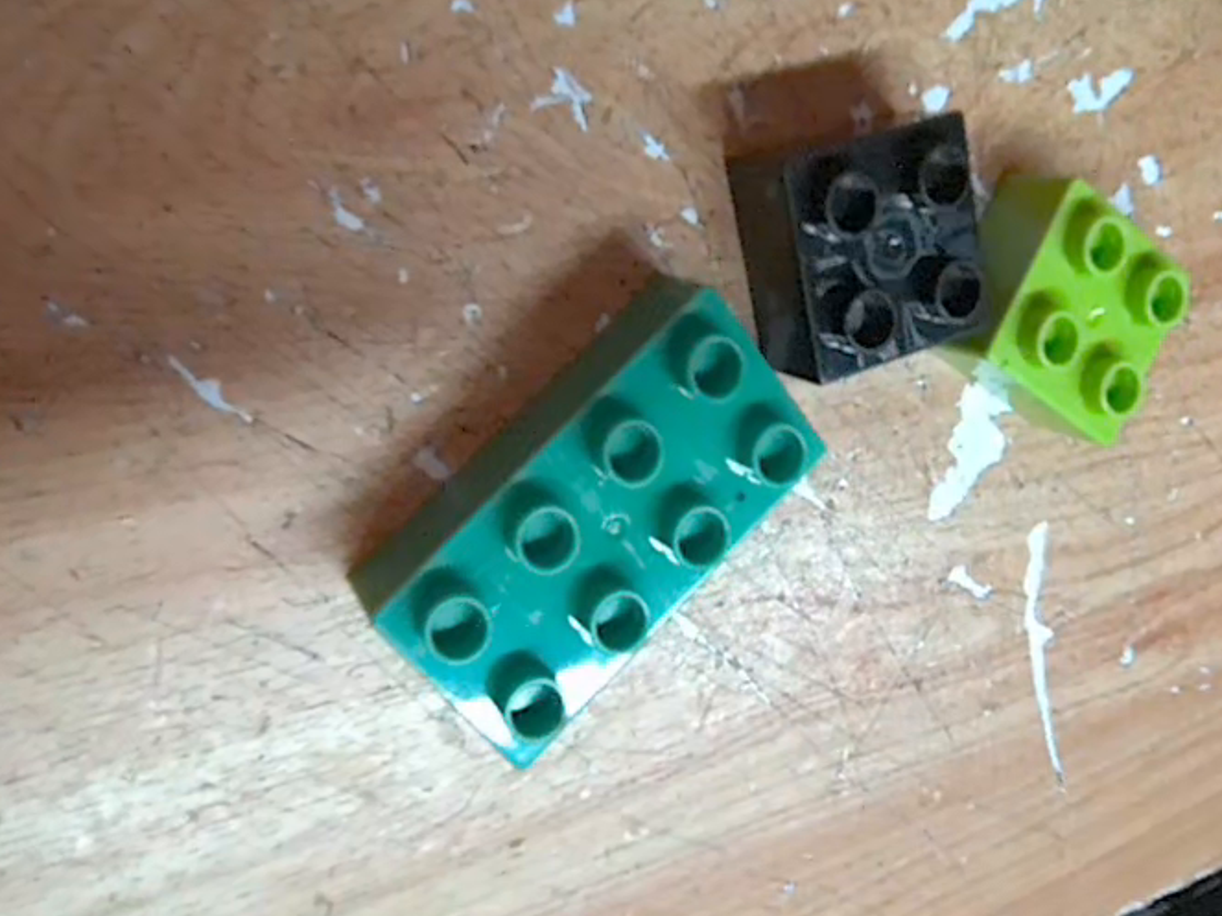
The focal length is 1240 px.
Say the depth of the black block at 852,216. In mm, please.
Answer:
183 mm
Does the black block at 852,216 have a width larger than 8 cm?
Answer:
no
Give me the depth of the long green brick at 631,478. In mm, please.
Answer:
172 mm
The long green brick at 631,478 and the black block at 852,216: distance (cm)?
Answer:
4.9 cm
